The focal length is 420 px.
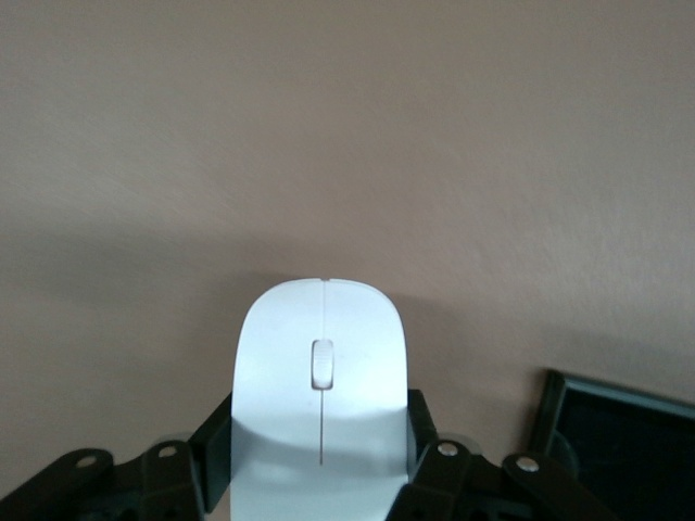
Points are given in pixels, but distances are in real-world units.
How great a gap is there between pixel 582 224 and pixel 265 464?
159 mm

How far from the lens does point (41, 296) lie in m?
0.192

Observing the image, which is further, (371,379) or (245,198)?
(245,198)

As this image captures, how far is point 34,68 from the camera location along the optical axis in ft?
0.625

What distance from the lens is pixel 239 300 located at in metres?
0.189

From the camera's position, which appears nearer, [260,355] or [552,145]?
[260,355]

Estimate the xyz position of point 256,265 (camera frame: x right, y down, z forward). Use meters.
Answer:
(-0.042, 0.000, 0.188)

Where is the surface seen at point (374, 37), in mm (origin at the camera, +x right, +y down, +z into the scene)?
(10, -100, 184)

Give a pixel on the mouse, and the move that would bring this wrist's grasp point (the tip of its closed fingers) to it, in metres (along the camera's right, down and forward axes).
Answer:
(320, 403), offset (0.001, -0.021, -0.038)

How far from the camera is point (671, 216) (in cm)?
18.1

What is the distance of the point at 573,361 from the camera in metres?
0.183

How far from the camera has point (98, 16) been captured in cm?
18.9

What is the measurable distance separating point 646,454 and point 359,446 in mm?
132

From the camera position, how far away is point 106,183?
0.190 m

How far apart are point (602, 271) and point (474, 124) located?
0.280 ft

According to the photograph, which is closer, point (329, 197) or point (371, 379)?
point (371, 379)

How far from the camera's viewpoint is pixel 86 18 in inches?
7.45

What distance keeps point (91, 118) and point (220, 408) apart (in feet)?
0.477
